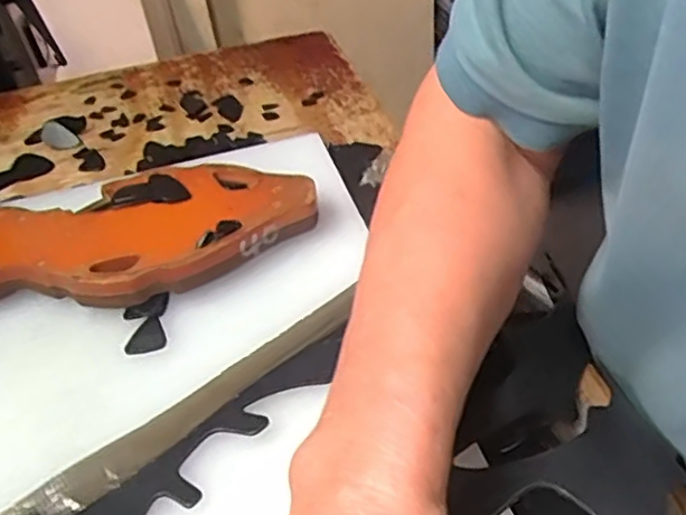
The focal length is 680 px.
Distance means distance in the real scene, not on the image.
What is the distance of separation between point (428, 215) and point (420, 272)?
0.102 ft

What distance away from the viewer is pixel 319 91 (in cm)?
65.0

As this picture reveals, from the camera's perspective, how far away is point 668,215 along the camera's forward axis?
25.6 cm

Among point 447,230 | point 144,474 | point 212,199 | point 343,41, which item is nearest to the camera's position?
point 447,230

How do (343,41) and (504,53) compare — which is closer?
(504,53)

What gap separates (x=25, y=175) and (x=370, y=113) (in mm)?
311

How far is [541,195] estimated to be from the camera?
34.3 cm

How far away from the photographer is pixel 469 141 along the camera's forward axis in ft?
1.059

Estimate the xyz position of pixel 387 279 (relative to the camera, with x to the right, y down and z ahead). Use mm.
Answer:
(19, 9, 294)

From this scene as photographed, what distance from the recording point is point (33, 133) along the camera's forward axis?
63.9 cm

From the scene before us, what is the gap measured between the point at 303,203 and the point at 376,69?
4.527 ft

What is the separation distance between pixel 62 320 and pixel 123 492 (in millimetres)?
138

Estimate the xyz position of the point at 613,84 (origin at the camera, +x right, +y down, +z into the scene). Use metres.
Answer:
(0.112, -0.071, 0.282)

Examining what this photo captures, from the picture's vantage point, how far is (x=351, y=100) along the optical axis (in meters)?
0.639

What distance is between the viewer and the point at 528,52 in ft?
0.962

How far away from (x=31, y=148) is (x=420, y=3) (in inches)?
52.19

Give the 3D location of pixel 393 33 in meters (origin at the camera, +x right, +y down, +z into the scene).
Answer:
(0.127, -0.567, 1.719)

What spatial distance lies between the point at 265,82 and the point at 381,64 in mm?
1126

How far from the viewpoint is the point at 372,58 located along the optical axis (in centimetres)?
172.2

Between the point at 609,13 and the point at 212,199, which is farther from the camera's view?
the point at 212,199

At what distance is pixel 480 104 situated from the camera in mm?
324

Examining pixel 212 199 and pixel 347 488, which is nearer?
pixel 347 488

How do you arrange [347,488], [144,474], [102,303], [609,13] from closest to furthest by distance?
[347,488] < [609,13] < [144,474] < [102,303]
